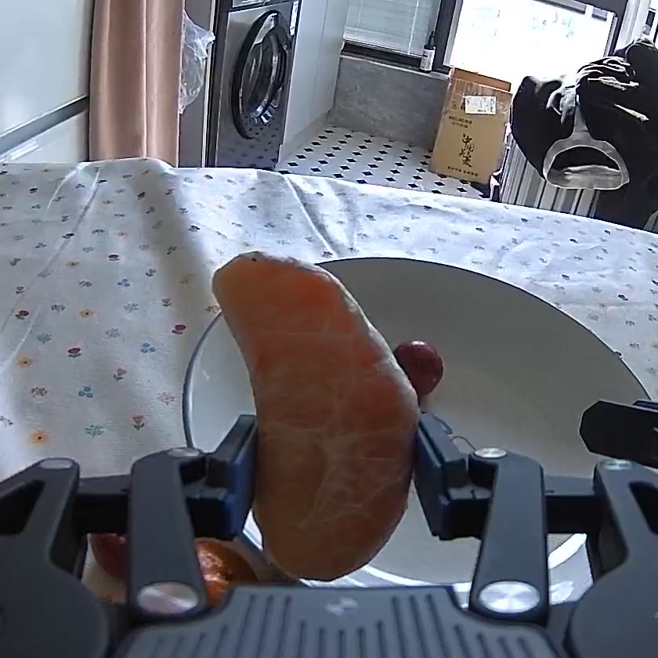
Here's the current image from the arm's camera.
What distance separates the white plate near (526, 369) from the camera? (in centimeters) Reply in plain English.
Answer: Depth: 28.2cm.
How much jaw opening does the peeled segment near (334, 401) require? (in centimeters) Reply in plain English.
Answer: Approximately 3.7cm.
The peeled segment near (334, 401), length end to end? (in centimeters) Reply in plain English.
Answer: Around 7.5cm, longest side.
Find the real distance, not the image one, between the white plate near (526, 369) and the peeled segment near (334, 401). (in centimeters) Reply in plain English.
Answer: About 17.9cm.
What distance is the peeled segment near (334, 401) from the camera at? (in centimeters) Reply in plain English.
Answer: Estimated at 13.1cm.
